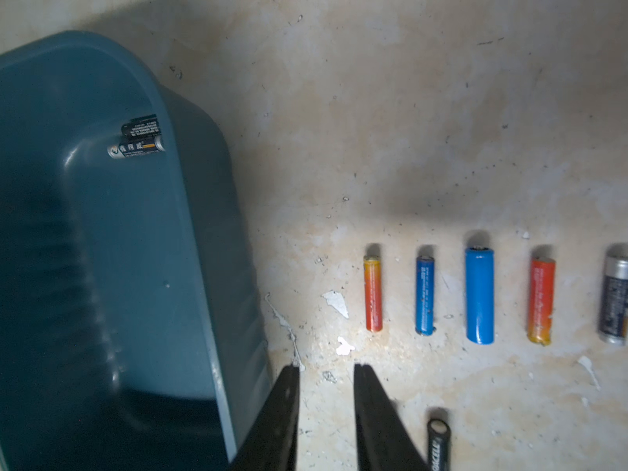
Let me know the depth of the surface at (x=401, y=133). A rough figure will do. Somewhere near 151 mm.
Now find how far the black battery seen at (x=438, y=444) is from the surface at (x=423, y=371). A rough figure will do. Estimated: 38 mm.
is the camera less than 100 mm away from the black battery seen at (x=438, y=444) no
